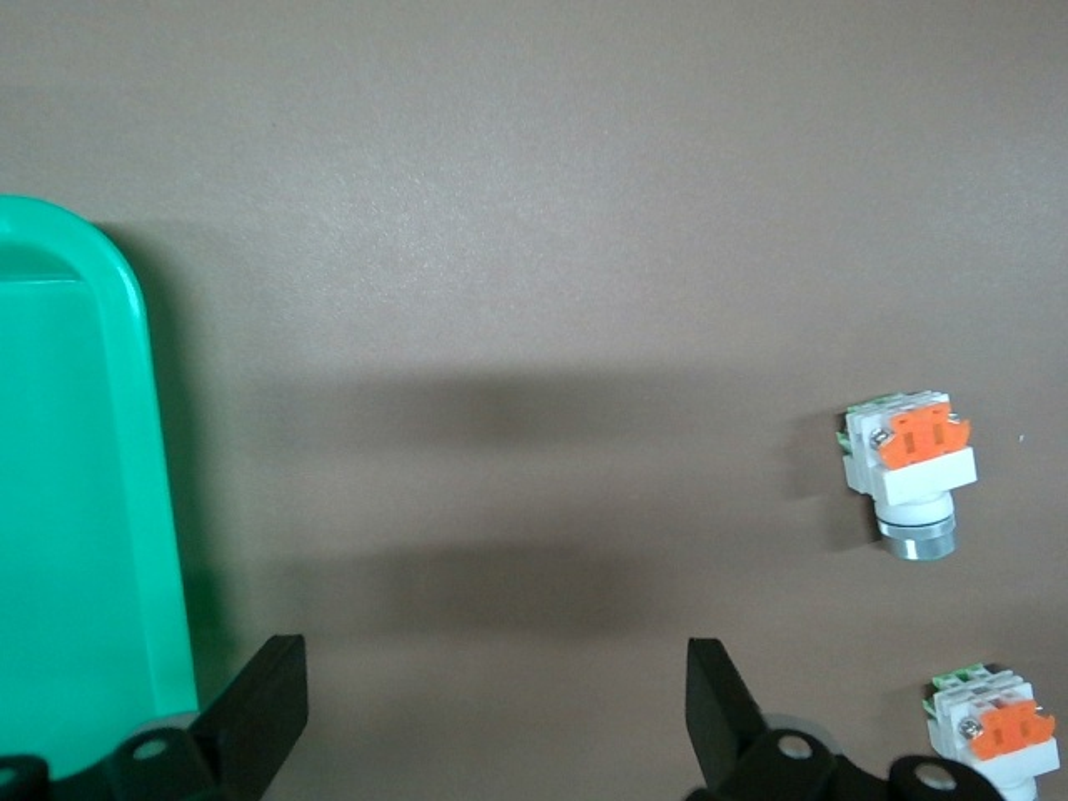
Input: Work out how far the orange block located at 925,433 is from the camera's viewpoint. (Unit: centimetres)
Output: 24.1
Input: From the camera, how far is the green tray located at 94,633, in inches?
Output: 9.6
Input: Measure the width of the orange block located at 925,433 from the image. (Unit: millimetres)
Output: 20
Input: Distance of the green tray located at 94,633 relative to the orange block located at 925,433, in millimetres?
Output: 323
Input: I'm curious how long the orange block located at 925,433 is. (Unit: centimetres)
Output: 3.6
